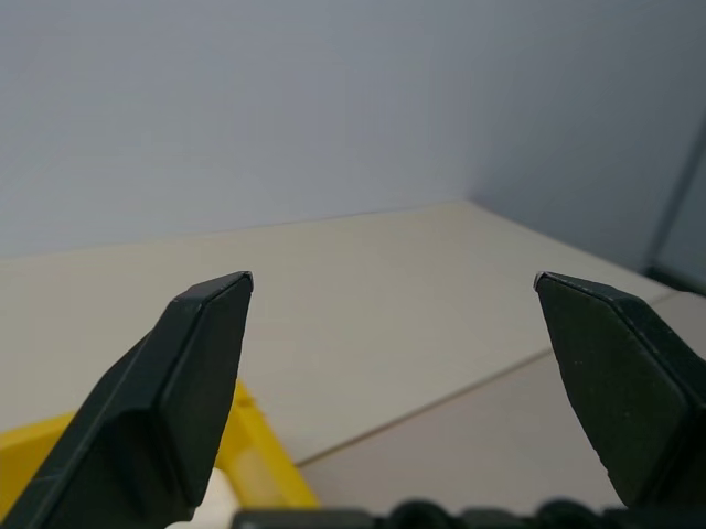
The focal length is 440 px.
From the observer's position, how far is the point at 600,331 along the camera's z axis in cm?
7.8

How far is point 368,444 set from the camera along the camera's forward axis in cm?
28.9

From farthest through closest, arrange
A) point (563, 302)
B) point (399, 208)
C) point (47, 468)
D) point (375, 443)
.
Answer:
1. point (399, 208)
2. point (375, 443)
3. point (563, 302)
4. point (47, 468)

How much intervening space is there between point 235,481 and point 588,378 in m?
0.198

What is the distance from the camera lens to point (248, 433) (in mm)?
207

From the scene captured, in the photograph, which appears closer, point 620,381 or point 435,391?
point 620,381

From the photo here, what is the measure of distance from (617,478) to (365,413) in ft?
0.836

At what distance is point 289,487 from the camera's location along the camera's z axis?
184mm

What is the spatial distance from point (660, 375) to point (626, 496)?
22 millimetres

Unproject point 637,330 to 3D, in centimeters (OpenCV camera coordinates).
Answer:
(4.7, 1.0, 7.1)

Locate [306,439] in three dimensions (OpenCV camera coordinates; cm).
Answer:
(-2.9, 11.3, 28.8)

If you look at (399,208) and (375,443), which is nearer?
(375,443)

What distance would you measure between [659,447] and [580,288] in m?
0.031

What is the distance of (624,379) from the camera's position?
0.234ft

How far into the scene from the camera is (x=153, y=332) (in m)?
0.069

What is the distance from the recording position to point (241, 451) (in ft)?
0.710

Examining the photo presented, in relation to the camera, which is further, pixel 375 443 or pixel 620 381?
pixel 375 443

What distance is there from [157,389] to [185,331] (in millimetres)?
11

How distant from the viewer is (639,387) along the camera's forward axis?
2.69 inches

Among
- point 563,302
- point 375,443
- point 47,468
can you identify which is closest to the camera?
point 47,468

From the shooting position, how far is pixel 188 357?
0.066m

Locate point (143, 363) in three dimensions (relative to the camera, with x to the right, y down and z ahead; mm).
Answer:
(-30, 14, 64)

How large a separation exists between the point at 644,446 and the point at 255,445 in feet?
0.561
